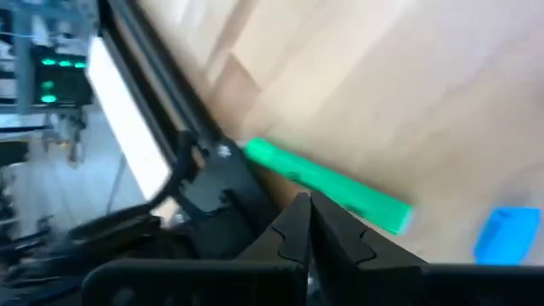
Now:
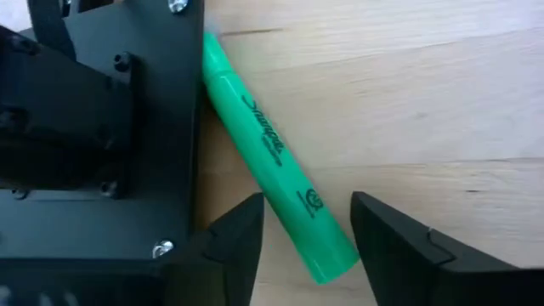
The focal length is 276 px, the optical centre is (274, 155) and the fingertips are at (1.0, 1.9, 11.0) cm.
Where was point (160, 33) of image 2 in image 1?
[228, 171]
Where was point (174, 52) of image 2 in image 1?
[240, 175]
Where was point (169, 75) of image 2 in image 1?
[245, 188]
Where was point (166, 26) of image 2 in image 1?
[228, 166]
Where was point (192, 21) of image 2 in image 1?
[238, 157]
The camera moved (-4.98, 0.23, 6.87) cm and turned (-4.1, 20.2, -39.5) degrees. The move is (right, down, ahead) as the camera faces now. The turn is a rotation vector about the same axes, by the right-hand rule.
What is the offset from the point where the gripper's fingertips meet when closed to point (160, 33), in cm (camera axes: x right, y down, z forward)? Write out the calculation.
Same point in image 1: (228, 171)
Lens distortion: small
Corrected for the turn = (228, 171) rotated by (4.1, -20.2, 39.5) degrees = (132, 81)
Disparity in y = 81 - 33 = 48 px
Pixels from centre = 81 - 155 = -74 px
Depth = (focal length * move down - pixels from centre * move ahead) / disparity = (276 * 0.23 - (-74) * 6.87) / 48 = (63.48 - (-508.38)) / 48 = 571.86 / 48 = 11.9 cm
Right of the camera = (x - centre x) * depth / focal length = (160 - 274) * 11.9 / 276 = -4.9 cm
Down from the camera = (y - centre y) * depth / focal length = (33 - 155) * 11.9 / 276 = -5.3 cm
From the fingertips = (right, down, depth) - fingertips = (-4.9, -5.3, 11.9) - (1.0, 1.9, 11.0) = (-5.9, -7.2, 0.9) cm
Between the fingers? no
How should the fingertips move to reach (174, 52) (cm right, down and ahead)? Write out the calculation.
Same point in image 1: (240, 175)
Lens distortion: small
Corrected for the turn = (240, 175) rotated by (4.1, -20.2, 39.5) degrees = (141, 93)
Disparity in y = 93 - 52 = 41 px
Pixels from centre = 93 - 155 = -62 px
Depth = (focal length * move down - pixels from centre * move ahead) / disparity = (276 * 0.23 - (-62) * 6.87) / 41 = (63.48 - (-425.94)) / 41 = 489.42 / 41 = 11.9 cm
Right of the camera = (x - centre x) * depth / focal length = (174 - 274) * 11.9 / 276 = -4.3 cm
Down from the camera = (y - centre y) * depth / focal length = (52 - 155) * 11.9 / 276 = -4.4 cm
From the fingertips = (right, down, depth) - fingertips = (-4.3, -4.4, 11.9) - (1.0, 1.9, 11.0) = (-5.3, -6.3, 0.9) cm
Between the fingers? no
